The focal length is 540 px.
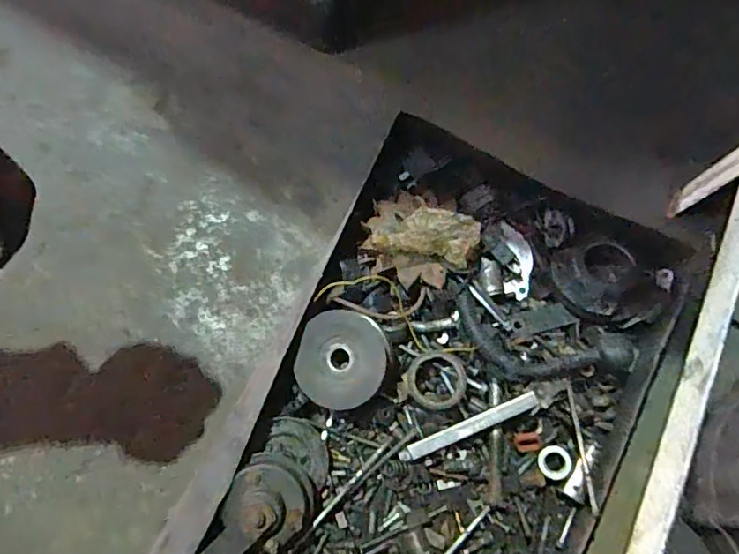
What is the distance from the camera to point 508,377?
18.19 inches

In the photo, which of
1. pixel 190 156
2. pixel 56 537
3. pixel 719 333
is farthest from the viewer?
pixel 190 156

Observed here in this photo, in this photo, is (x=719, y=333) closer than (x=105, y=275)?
Yes

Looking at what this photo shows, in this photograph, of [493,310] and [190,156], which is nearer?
[493,310]

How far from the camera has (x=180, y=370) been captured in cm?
49.2

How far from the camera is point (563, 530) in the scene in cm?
46.2

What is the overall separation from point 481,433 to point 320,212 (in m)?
0.263

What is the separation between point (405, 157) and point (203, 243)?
214 millimetres

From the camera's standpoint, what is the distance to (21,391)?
18.76 inches

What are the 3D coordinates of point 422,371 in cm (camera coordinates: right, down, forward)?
(4.8, 8.5, 48.4)

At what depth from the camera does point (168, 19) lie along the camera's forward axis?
0.612 metres

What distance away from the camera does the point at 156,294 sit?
1.660ft

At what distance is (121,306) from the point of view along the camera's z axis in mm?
502

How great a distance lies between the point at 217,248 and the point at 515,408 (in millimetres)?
313

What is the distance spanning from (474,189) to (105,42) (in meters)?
0.445

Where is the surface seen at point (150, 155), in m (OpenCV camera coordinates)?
(-0.225, -0.124, 0.552)

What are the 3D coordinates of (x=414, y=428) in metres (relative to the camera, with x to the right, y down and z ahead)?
(0.039, 0.131, 0.467)

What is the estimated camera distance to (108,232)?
52.2 cm

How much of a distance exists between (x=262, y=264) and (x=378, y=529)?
0.261 meters

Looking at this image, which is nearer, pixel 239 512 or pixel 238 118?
pixel 239 512

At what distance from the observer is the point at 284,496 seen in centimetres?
41.2

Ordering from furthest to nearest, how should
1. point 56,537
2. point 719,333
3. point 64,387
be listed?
point 64,387, point 56,537, point 719,333

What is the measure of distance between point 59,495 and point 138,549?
82mm
